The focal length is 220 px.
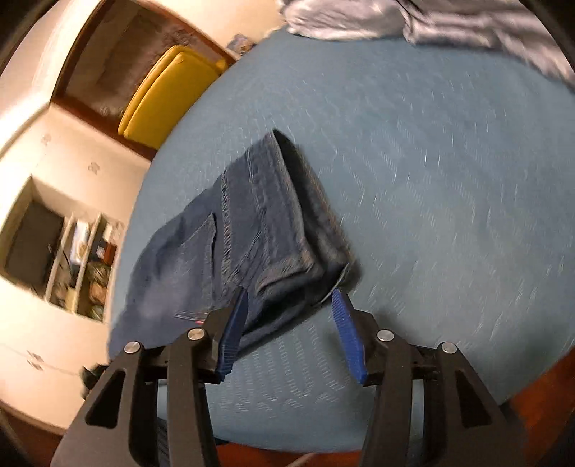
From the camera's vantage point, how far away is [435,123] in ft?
0.487

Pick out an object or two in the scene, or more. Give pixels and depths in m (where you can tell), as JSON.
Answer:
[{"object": "grey-lilac duvet", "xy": [413, 18]}, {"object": "yellow armchair", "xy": [161, 96], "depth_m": 1.166}, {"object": "blue quilted bed", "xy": [431, 172], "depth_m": 0.140}]

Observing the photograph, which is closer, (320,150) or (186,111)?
(320,150)

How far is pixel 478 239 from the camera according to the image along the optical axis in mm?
104

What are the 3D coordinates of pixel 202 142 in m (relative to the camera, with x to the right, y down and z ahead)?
(-0.255, -0.281, 0.567)

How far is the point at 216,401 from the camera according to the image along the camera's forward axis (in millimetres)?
183

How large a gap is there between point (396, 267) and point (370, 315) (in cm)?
5.8

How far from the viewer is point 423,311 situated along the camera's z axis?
0.114 m

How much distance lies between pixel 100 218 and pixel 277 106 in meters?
2.220

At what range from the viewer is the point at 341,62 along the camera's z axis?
287 mm

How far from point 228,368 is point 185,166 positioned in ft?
2.107

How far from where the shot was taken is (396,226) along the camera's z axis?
146mm

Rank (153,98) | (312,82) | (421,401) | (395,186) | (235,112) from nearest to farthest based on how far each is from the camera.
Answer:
(421,401), (395,186), (312,82), (235,112), (153,98)

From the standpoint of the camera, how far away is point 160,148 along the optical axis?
1455mm

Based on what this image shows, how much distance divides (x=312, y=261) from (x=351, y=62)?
0.341 meters

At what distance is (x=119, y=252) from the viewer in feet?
5.321

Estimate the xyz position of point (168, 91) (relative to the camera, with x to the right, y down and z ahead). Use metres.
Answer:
(-0.877, -1.067, 1.150)

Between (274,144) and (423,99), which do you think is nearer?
(423,99)
